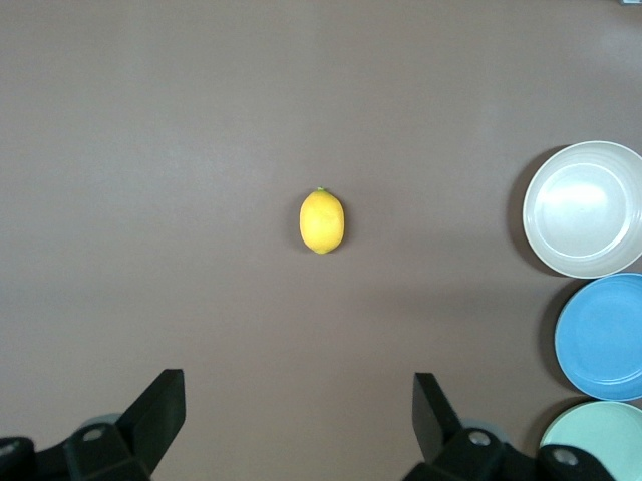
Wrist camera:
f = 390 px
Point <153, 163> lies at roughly 58 cm from the camera.
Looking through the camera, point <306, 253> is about 59 cm away.
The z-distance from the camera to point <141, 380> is 61 cm.
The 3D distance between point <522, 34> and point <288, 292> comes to 51 cm.
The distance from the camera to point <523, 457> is 10 cm.
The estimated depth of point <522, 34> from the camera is 55 cm.
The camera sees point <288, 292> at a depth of 59 cm.
